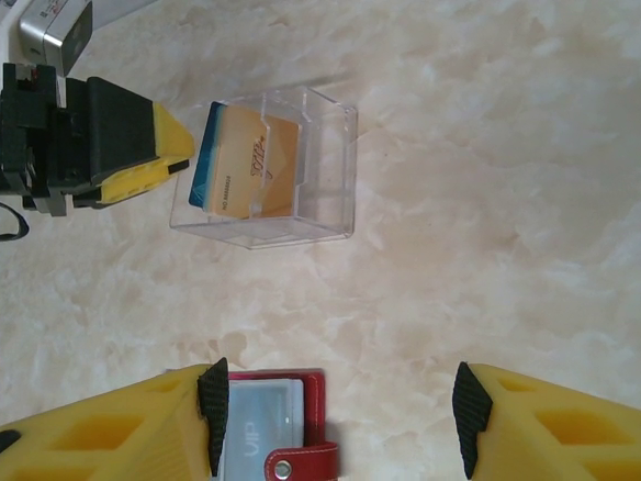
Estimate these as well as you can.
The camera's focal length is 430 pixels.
> left or right: which way does the wallet go to reach the thin blue rectangular credit card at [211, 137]?
Left
> In image coordinates, must the wallet move up or down to reach the thin blue rectangular credit card?
Up
> Does a 1.7 inches forward stroke of the gripper carry the fingertips past the wallet?
No
